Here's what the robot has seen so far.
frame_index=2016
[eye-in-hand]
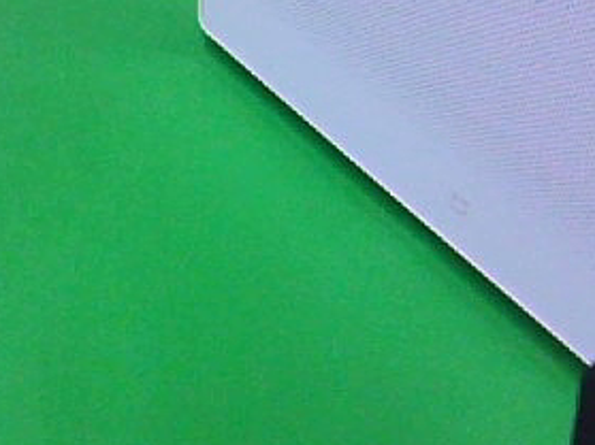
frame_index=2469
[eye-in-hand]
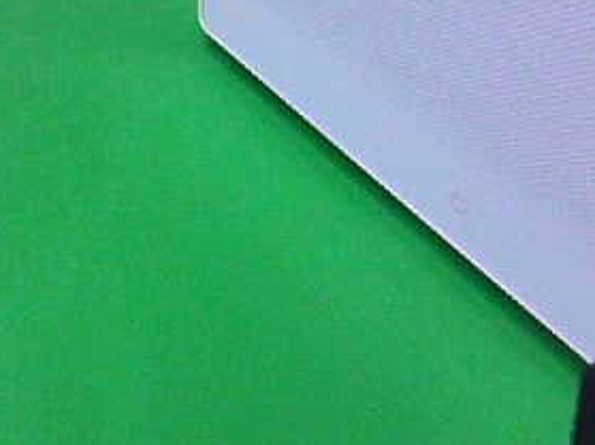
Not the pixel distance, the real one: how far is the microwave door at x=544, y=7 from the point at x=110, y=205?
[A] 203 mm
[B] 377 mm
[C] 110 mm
[A] 203 mm
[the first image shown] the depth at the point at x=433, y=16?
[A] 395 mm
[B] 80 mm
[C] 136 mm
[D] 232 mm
[A] 395 mm
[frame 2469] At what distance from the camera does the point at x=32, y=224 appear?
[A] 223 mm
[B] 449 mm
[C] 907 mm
[B] 449 mm
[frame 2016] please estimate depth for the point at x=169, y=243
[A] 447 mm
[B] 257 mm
[A] 447 mm
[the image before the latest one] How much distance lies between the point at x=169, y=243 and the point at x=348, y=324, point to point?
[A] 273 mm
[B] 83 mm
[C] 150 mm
[B] 83 mm
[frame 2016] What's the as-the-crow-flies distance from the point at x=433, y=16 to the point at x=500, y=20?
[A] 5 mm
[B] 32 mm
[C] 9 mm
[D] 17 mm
[B] 32 mm
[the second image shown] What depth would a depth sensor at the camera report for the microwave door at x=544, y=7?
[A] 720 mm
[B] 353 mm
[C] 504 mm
[B] 353 mm
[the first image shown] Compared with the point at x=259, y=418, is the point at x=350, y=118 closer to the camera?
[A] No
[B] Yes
[A] No
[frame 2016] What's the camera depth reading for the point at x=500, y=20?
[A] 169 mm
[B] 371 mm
[B] 371 mm
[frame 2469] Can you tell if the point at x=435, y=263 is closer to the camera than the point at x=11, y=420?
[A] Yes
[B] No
[B] No
